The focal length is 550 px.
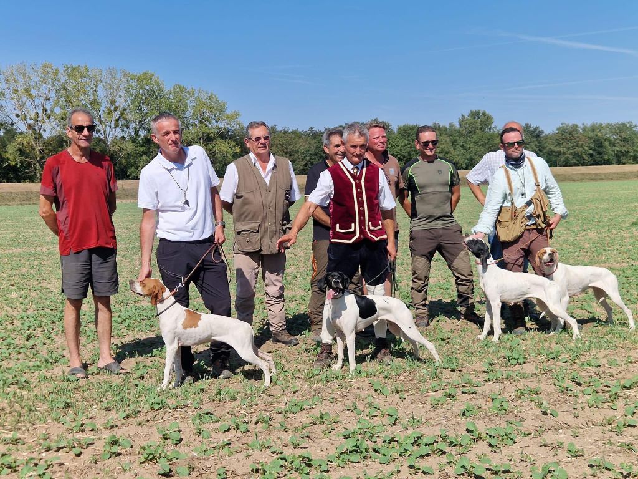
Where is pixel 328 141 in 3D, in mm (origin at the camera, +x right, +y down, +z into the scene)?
(114, -1239, 6918)

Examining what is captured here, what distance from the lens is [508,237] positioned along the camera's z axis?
274 inches

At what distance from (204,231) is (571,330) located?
452 centimetres

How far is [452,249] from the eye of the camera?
303 inches

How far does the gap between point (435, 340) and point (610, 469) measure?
3.29m

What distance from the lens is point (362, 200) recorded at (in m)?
5.64

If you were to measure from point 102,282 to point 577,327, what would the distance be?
5.50 m

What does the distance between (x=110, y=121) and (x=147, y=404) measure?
231ft

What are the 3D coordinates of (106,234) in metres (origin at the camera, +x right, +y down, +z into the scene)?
(-2.30, -0.06, 5.91)

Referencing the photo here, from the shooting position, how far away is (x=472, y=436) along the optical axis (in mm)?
4188

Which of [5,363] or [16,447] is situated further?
[5,363]

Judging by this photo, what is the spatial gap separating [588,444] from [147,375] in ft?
14.2

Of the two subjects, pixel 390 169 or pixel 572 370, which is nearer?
pixel 572 370

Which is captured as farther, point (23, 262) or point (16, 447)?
point (23, 262)

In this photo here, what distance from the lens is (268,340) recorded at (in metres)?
7.36

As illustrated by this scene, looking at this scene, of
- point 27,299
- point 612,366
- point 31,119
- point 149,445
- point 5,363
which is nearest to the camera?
point 149,445

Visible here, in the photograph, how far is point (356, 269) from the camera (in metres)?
5.94

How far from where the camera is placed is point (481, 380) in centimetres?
535

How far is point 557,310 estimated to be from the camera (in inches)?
257

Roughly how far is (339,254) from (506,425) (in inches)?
91.6

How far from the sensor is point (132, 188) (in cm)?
5409

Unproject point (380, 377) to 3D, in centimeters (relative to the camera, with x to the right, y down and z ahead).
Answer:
(63, 140, 555)

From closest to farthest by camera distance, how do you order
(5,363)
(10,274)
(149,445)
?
(149,445), (5,363), (10,274)
